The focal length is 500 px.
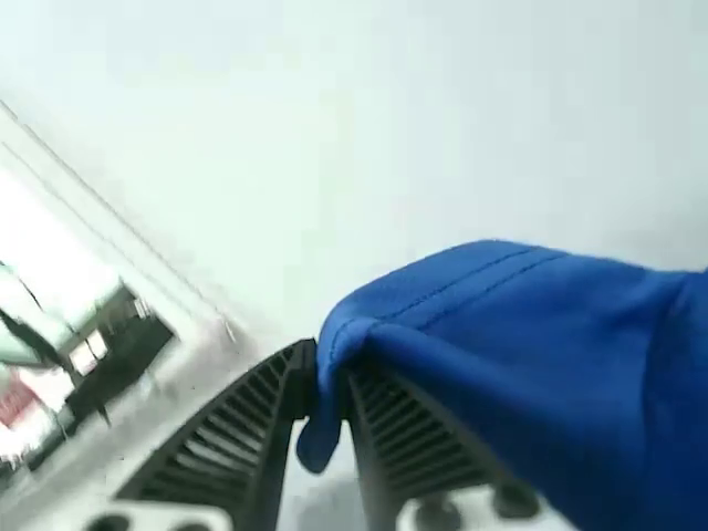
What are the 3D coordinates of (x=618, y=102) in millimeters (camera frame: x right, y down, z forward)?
(242, -149, 456)

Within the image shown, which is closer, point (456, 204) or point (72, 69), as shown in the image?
point (456, 204)

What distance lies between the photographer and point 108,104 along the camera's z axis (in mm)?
581

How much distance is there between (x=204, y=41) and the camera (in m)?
0.54

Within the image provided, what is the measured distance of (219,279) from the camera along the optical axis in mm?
597

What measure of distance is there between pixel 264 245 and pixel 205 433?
0.49 m

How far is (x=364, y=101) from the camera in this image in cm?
51.2

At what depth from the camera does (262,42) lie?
1.720 feet

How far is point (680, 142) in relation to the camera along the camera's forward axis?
449 mm

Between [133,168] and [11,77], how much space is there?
18.8 centimetres

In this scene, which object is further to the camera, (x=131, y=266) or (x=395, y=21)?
(x=131, y=266)

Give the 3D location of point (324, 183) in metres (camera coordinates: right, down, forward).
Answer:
(-0.030, -0.091, 0.541)

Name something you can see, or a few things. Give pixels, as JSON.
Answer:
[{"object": "blue shirt", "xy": [520, 332]}]

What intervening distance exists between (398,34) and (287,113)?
0.454 feet

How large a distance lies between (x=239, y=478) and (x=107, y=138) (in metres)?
0.61

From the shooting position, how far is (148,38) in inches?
21.70

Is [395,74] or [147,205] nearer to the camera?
[395,74]

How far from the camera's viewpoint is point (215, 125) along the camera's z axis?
0.56 metres
